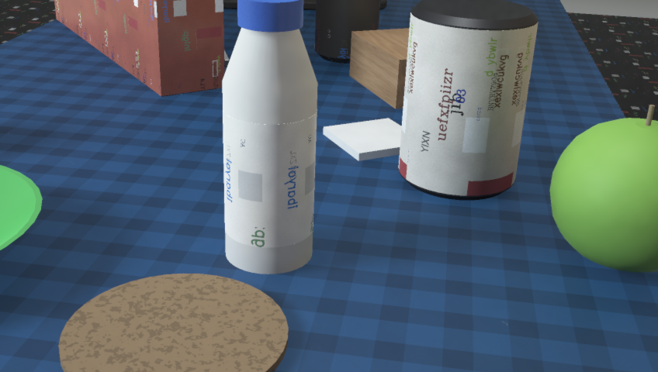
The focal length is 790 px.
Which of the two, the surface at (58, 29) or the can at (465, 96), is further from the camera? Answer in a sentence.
That's the surface at (58, 29).
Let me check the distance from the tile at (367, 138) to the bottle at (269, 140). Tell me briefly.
Roughly 0.199 metres.
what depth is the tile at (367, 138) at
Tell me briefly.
Somewhere near 0.556 metres.
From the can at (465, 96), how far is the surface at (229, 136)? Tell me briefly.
Roughly 0.149 metres in a straight line.
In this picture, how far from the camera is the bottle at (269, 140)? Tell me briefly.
Estimated at 0.365 metres.
